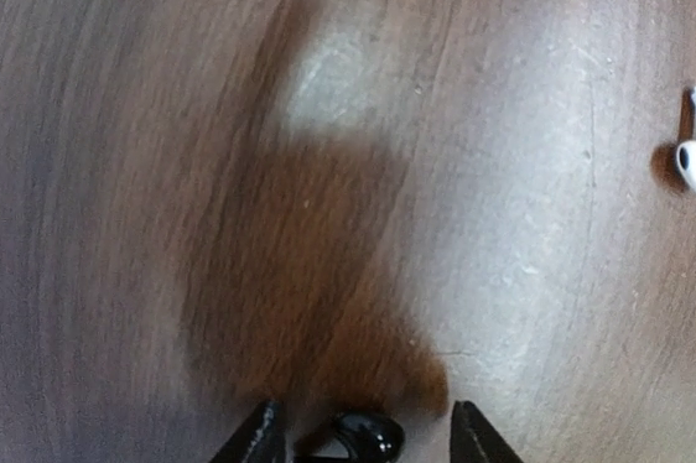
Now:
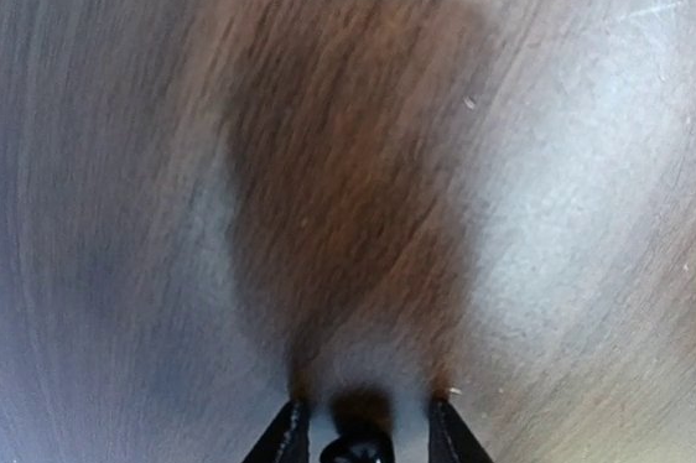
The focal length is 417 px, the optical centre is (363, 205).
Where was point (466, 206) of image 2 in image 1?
[431, 169]
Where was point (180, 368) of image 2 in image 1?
[202, 386]
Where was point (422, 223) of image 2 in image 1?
[401, 189]
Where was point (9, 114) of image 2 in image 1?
[38, 152]
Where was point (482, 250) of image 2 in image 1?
[453, 205]
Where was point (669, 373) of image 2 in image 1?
[654, 304]
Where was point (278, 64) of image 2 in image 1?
[274, 81]
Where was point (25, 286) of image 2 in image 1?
[41, 327]
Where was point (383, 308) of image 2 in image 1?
[383, 275]
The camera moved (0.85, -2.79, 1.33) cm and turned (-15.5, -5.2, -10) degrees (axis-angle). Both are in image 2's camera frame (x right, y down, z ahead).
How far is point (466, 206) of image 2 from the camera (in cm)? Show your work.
Same point in image 1: (431, 169)
Lens distortion: small
With the camera's turn undone = (431, 169) rotated by (15.5, 5.2, 10) degrees = (492, 65)
Parallax in y = 65 - 206 = -141 px
Pixels from centre = 65 - 205 = -140 px
Depth = (focal length × move down - pixels from centre × move ahead) / parallax = (417 × (-2.79) - (-140) × 1.33) / (-141) = (-1163.43 - (-186.2)) / (-141) = -977.23 / (-141) = 6.9 cm
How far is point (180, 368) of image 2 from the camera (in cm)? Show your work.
Same point in image 1: (202, 386)
Lens distortion: too large to triangulate
Depth by eye ≈ 8.9 cm
